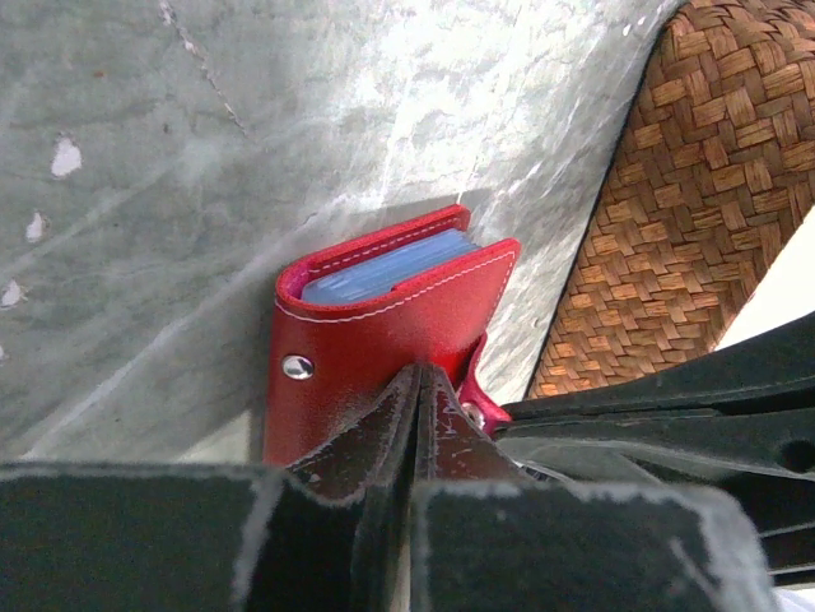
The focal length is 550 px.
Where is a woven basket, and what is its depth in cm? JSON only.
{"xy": [773, 75], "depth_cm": 18.7}
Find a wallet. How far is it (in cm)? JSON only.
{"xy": [343, 344], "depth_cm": 11.4}
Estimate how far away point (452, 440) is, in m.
0.09
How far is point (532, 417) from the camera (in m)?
0.16
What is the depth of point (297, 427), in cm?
12.8
